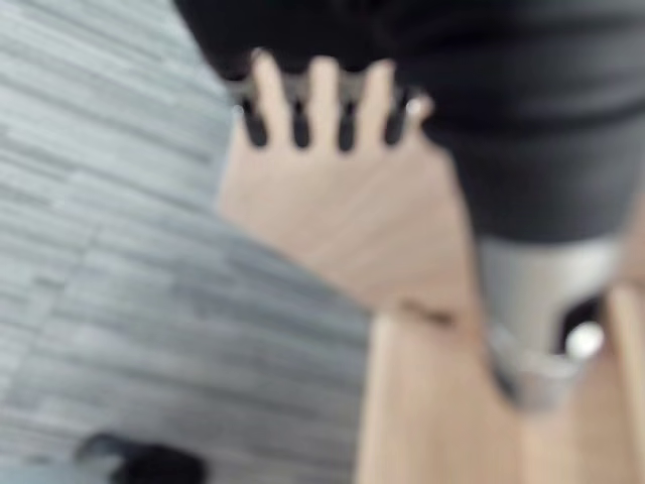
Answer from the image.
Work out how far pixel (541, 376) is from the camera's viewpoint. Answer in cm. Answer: 14.8 centimetres
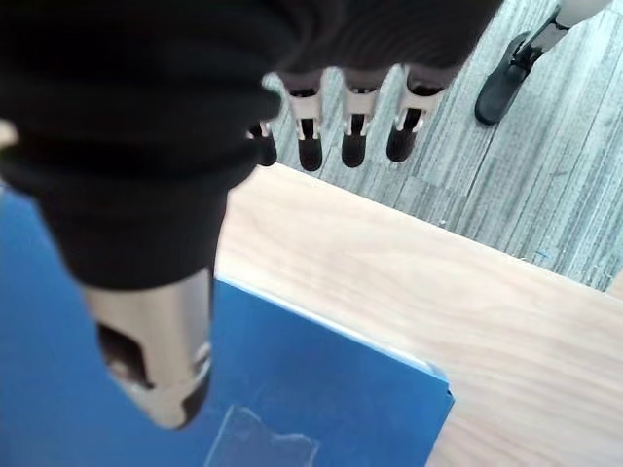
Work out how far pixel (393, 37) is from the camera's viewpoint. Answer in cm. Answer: 6.8 centimetres
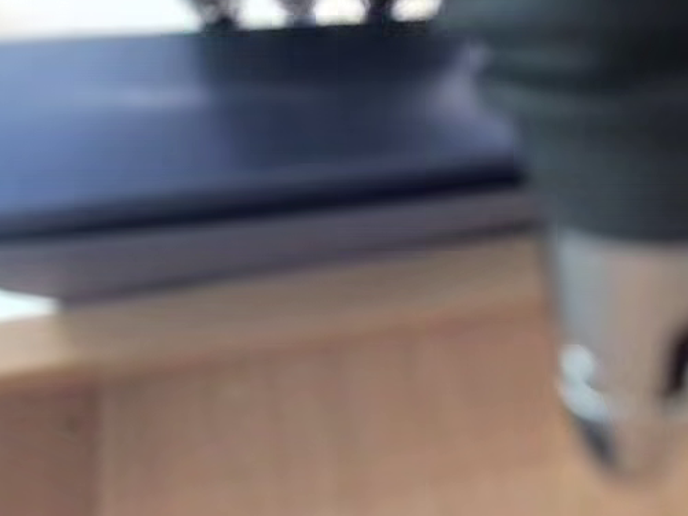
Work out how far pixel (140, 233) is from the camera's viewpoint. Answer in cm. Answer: 7.5 centimetres
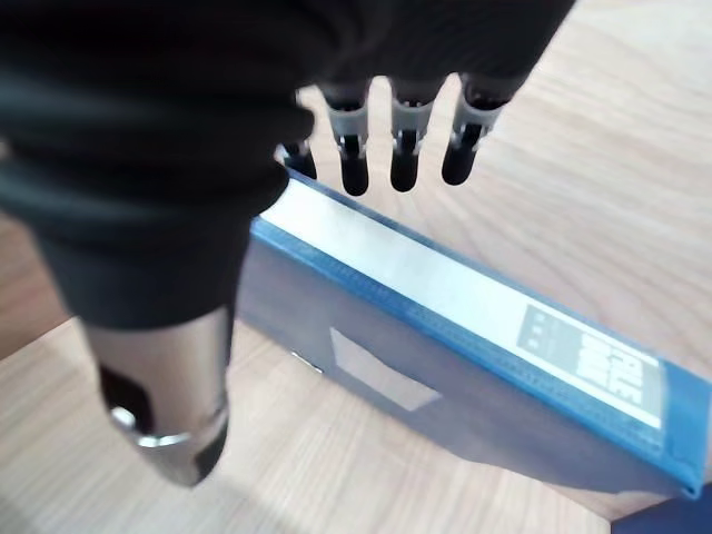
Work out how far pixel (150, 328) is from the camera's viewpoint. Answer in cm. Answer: 6.2 centimetres
